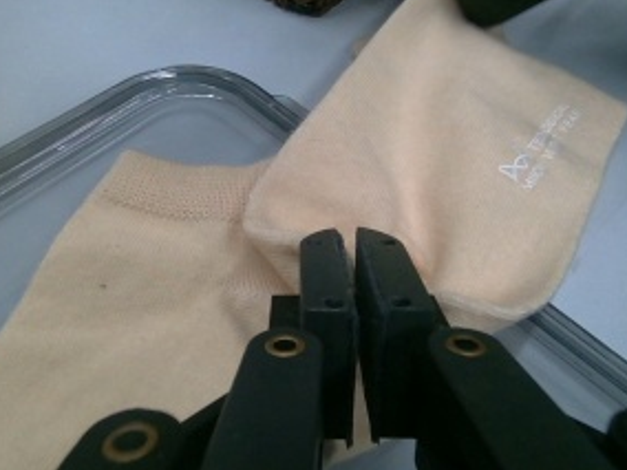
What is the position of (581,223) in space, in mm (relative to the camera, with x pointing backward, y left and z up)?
(-121, -66, 3)

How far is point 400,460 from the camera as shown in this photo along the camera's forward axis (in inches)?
4.06

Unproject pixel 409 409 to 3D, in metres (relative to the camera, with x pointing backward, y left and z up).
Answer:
(-0.074, -0.015, -0.027)

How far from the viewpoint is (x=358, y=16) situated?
0.605 ft

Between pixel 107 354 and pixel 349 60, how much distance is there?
12.5cm

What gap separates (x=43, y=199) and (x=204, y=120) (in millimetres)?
52

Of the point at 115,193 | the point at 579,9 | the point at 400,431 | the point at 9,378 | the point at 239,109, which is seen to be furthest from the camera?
the point at 579,9

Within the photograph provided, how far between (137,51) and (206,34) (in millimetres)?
25

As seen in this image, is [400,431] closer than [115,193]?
Yes

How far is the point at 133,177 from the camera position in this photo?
12.1cm

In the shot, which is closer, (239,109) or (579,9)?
(239,109)

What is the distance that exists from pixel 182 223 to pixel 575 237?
9.6 centimetres

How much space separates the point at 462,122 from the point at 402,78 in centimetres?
2.2

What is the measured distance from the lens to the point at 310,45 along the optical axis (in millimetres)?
173

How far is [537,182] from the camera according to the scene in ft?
0.409

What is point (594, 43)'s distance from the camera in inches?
7.54

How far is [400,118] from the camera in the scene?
133 millimetres

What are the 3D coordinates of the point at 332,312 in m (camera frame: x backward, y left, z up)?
(-0.071, -0.003, -0.012)

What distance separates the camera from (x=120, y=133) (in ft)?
0.467

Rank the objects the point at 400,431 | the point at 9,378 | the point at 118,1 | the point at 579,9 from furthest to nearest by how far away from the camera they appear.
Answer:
the point at 579,9 → the point at 118,1 → the point at 9,378 → the point at 400,431

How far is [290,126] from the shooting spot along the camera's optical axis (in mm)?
148

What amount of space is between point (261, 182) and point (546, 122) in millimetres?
89
